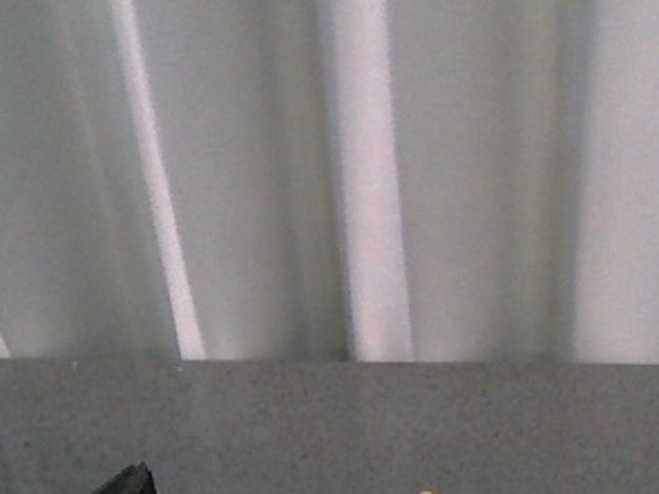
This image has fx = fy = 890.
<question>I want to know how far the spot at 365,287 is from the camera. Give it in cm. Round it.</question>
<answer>62 centimetres</answer>
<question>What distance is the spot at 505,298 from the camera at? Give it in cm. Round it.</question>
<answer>64 centimetres</answer>
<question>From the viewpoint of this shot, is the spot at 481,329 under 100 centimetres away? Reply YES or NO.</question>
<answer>YES</answer>
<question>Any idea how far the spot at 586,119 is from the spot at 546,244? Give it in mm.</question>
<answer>108 millimetres</answer>
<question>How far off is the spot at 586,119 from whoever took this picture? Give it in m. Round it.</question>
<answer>0.56 metres</answer>
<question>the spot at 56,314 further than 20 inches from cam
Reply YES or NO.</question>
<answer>YES</answer>
